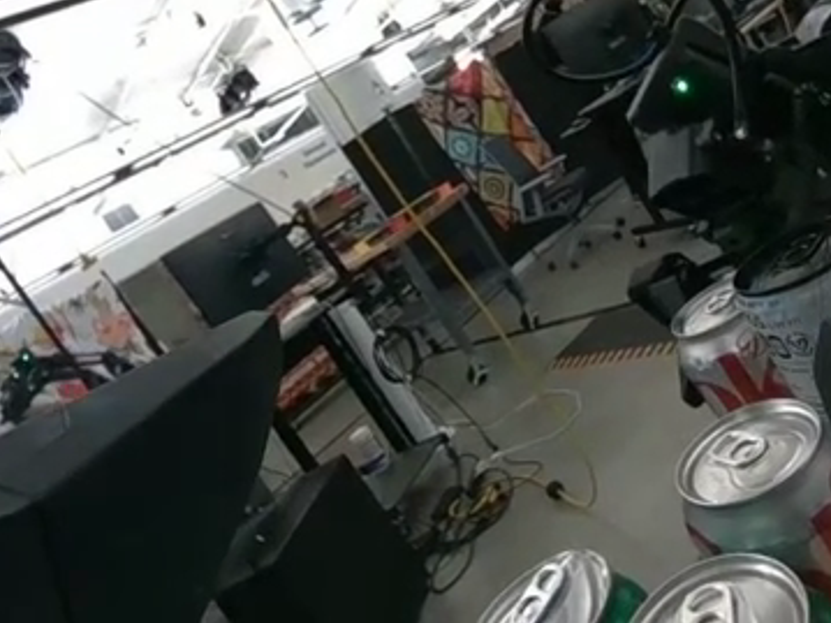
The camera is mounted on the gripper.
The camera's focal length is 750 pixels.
Which side of the frame, right or left, would you cut away to lose the silver diet cola can at (809, 279) while keeping the silver-topped can at (572, 591)?
Answer: right
Of the two sideways gaps around the silver diet cola can at (809, 279), is the gap to the left border the larger one?
Answer: yes
